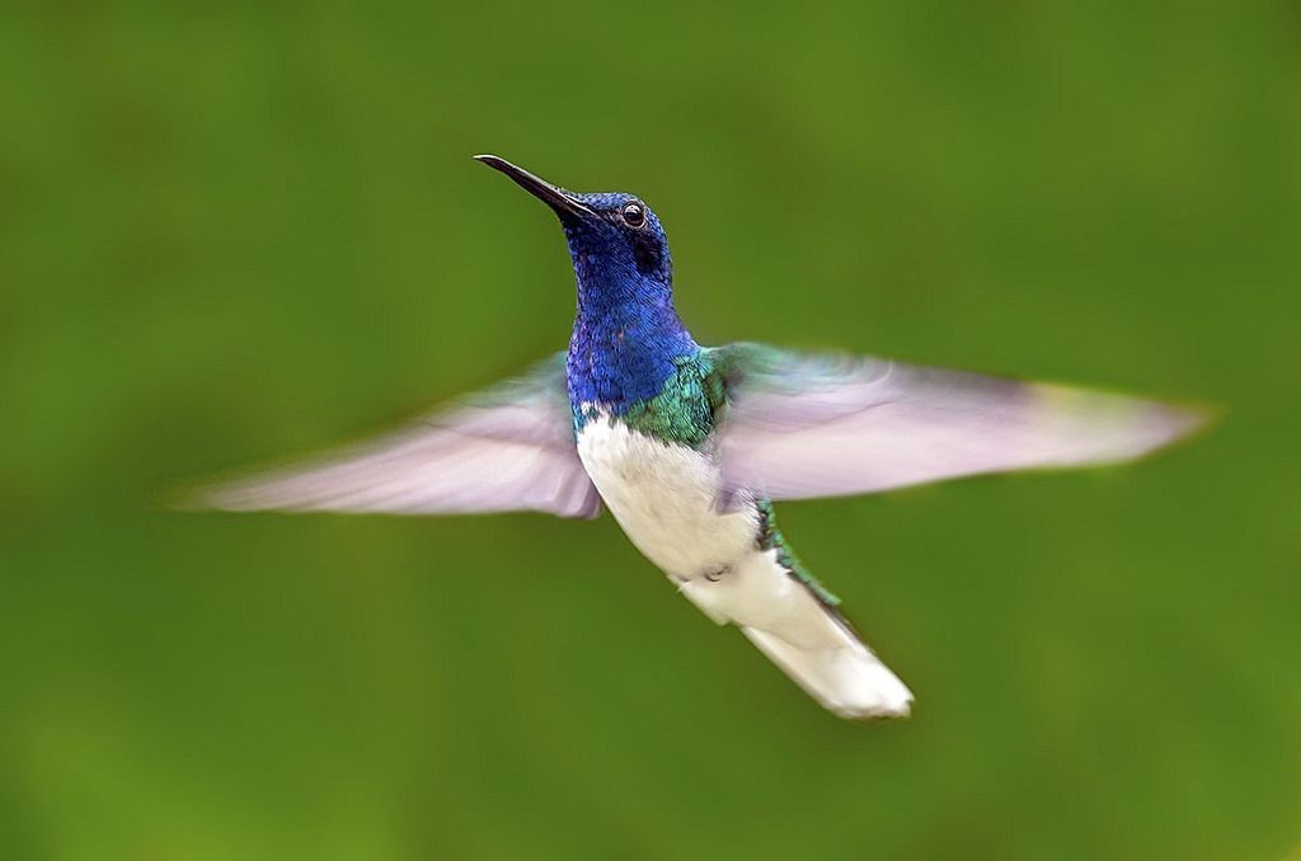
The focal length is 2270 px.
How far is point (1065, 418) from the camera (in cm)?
31.2
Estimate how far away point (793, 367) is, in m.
0.353
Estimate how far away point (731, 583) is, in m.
0.399
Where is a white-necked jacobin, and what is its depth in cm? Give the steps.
Pixel: (712, 443)
Opposite edges: (212, 490), (1188, 428)
Size in pixels = sqrt((1188 - 212)^2 + (490 - 428)^2) = 978 px
Actual size ≈ 15.8 cm
Distance = focal length * actual size / size in pixels = 2270 * 15.8 / 978 = 36.7 cm
